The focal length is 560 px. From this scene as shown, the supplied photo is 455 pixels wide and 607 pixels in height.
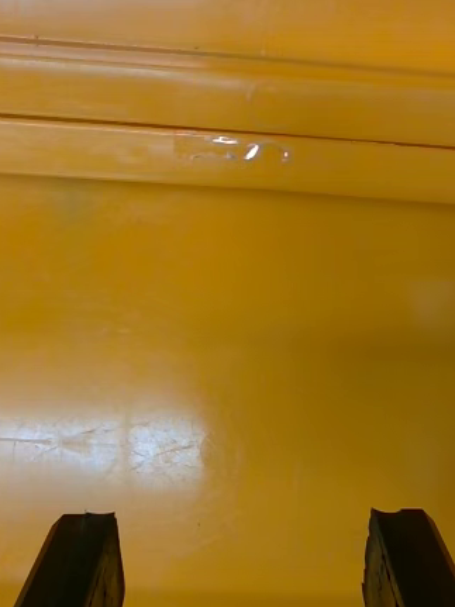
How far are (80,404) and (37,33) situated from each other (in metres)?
0.155

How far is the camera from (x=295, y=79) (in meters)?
0.142

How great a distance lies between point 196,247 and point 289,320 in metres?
0.051

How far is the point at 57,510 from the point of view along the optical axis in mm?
280

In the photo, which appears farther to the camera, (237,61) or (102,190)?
(102,190)

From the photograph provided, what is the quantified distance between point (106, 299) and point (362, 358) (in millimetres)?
113

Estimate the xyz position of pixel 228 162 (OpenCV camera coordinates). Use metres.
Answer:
(0.000, -0.039, 0.149)

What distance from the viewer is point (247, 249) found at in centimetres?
22.5

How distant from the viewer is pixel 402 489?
0.272 metres

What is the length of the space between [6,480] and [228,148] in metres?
0.207

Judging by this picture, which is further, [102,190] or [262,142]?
[102,190]

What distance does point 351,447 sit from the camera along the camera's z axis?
262 millimetres

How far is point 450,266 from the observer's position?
226 millimetres

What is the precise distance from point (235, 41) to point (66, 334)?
13.8cm

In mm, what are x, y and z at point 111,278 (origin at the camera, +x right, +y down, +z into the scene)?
(-48, -11, 231)

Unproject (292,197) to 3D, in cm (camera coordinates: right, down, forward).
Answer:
(2.6, -4.2, 21.6)

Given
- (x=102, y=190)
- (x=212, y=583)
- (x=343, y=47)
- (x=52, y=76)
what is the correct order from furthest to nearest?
1. (x=212, y=583)
2. (x=102, y=190)
3. (x=343, y=47)
4. (x=52, y=76)

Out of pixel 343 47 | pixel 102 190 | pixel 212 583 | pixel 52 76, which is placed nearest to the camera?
pixel 52 76

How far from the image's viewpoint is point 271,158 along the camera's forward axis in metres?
0.148

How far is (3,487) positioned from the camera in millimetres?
274

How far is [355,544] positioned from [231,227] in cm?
17.7

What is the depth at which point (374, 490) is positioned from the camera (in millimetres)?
272

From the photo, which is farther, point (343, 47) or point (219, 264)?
point (219, 264)
